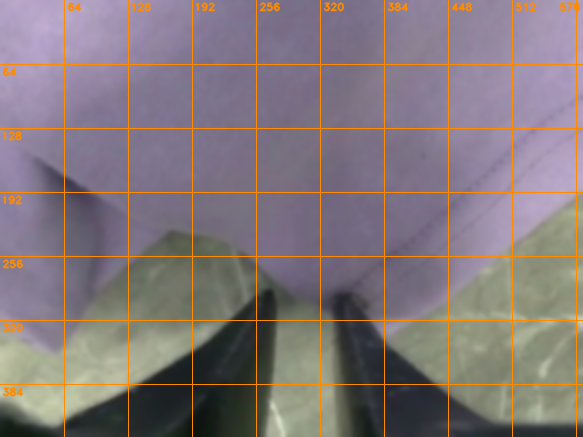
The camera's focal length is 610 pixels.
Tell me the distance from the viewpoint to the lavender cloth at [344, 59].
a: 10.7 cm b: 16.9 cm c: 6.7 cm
a
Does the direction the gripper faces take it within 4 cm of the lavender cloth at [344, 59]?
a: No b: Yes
a
